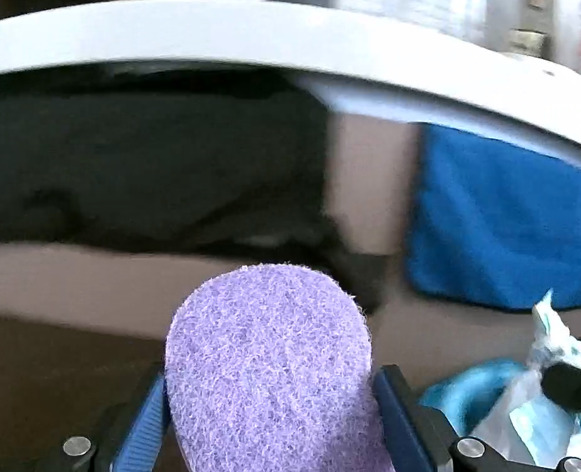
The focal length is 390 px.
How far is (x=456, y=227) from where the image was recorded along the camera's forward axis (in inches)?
13.56

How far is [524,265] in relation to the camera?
1.198 ft

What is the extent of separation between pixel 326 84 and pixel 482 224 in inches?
7.80

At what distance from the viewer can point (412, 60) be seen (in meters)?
0.283

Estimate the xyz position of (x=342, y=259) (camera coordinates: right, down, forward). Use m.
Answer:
(0.046, 0.020, 0.337)

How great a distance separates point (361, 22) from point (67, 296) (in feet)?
1.317

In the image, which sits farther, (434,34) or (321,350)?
(434,34)

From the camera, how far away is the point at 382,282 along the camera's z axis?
14.99 inches

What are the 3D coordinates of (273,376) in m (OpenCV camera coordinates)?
(-0.005, 0.041, 0.107)

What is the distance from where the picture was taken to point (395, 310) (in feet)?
1.290

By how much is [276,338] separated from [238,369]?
1.6cm

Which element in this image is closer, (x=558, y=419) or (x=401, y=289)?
(x=558, y=419)

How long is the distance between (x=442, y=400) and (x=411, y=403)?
0.310m

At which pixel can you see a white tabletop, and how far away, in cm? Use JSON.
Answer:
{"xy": [209, 31], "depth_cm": 27.2}

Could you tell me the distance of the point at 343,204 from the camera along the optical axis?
35.2cm

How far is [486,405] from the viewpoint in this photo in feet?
1.309

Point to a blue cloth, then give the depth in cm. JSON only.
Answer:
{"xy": [524, 226], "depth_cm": 34.9}

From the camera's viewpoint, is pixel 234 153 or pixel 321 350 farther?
pixel 234 153

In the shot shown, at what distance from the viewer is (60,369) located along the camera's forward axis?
1.045 ft
